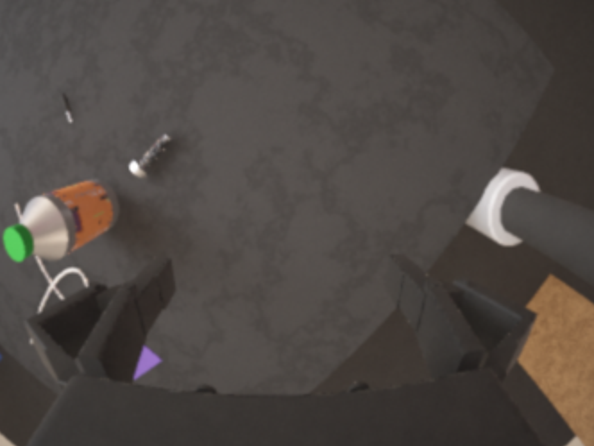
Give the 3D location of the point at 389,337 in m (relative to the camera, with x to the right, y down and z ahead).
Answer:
(0.398, 0.491, 1.214)

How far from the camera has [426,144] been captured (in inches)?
11.72

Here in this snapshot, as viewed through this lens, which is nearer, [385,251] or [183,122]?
[183,122]

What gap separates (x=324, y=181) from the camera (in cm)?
30.8

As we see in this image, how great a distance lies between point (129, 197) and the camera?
0.310 metres

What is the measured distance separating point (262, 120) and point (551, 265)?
1594mm

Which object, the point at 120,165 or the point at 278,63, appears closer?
the point at 278,63

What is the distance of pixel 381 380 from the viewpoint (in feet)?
4.237

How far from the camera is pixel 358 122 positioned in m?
0.291

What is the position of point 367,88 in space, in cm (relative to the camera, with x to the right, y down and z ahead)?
(7.2, -13.4, 28.1)

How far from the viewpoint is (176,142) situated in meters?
0.294

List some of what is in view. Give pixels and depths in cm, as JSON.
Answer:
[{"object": "bolt", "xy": [142, 163], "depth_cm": 28.4}, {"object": "bottle", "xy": [63, 221], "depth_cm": 21.5}]

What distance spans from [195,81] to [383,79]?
0.191 meters

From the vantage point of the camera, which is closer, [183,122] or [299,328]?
[183,122]

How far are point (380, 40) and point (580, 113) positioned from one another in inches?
57.19

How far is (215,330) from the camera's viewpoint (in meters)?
0.360

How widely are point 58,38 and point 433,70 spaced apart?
449 mm

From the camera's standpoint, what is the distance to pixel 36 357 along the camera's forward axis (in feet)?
1.284
